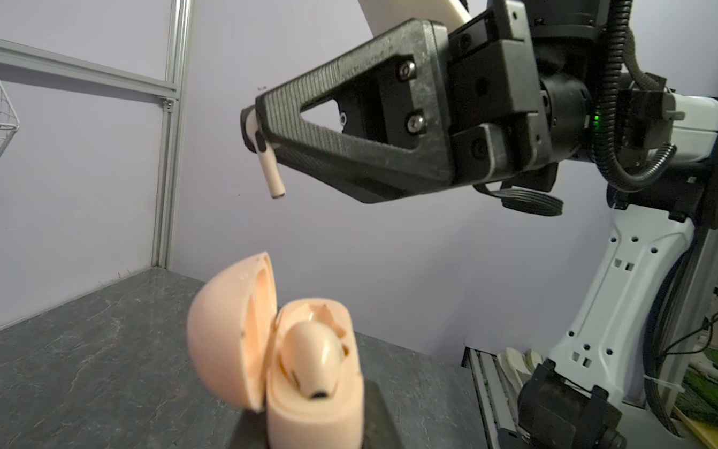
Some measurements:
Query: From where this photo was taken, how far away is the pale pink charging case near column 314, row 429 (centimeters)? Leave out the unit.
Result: 6.8
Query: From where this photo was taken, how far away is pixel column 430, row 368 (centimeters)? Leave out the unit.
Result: 67.9
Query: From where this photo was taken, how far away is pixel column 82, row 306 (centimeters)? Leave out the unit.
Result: 58.5
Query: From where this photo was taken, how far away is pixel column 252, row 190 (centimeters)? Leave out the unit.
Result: 79.4
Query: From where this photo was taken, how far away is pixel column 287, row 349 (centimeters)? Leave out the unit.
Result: 7.5
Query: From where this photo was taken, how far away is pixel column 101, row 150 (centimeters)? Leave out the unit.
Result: 62.5
